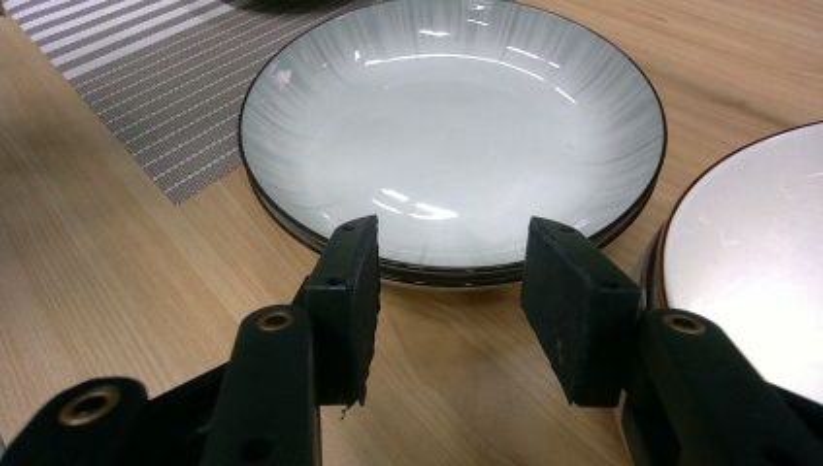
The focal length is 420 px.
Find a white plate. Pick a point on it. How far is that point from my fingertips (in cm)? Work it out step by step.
Where the fingertips would meet: pixel (444, 257), depth ≈ 11.2 cm
White plate: pixel (455, 117), depth ≈ 21.8 cm
Forward = object depth − fingertip depth = 21.8 − 11.2 = 10.6 cm
Right of the fingertips ≈ 1.4 cm
Down from the fingertips ≈ -6.6 cm
Straight-line distance = √(forward² + right² + down²) = √(10.6² + 1.4² + (-6.6)²) = 12.6 cm
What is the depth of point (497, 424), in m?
0.141
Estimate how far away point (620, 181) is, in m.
0.166
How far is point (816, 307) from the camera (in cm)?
9.3
